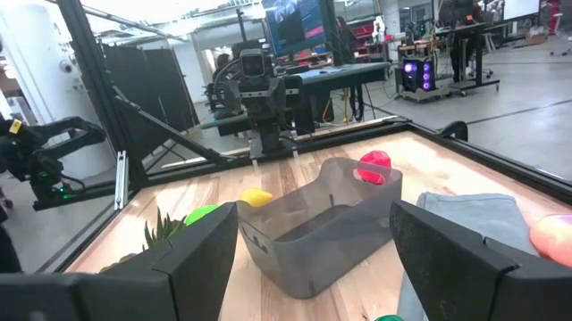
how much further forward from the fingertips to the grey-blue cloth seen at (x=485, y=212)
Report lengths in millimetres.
Approx. 221 mm.

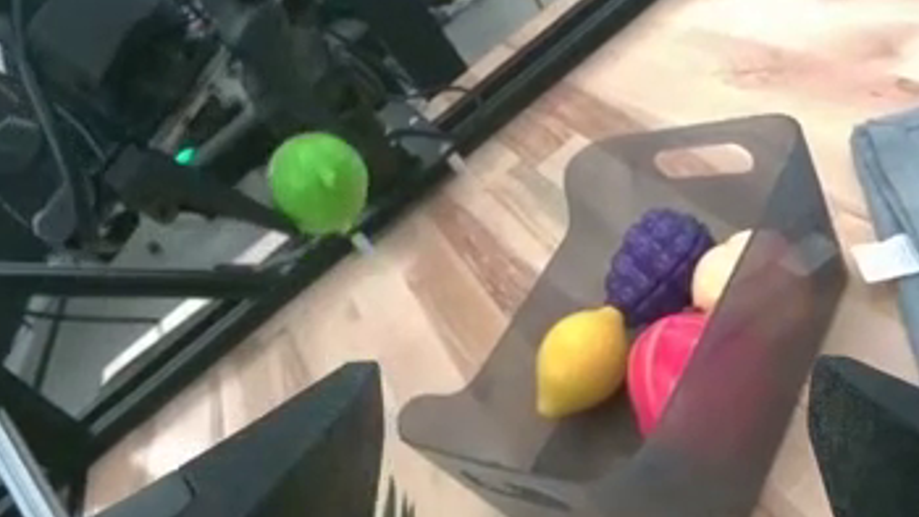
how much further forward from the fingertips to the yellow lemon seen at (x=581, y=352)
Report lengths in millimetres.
Approx. 269 mm.

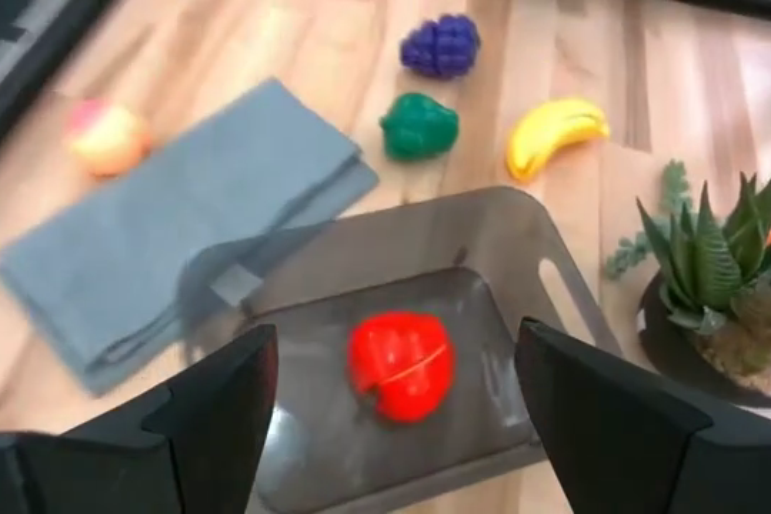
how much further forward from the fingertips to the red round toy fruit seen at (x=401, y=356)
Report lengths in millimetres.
Approx. 109 mm.

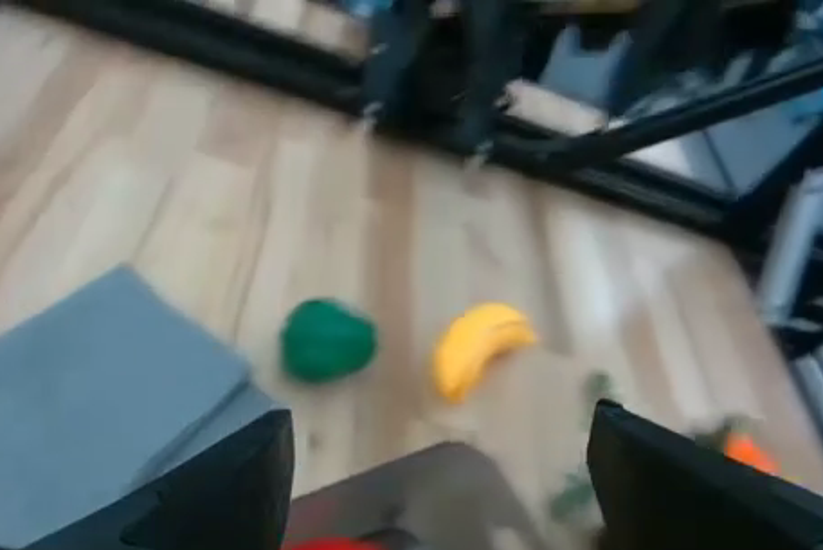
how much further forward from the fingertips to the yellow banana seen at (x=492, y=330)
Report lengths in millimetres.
Approx. 267 mm.

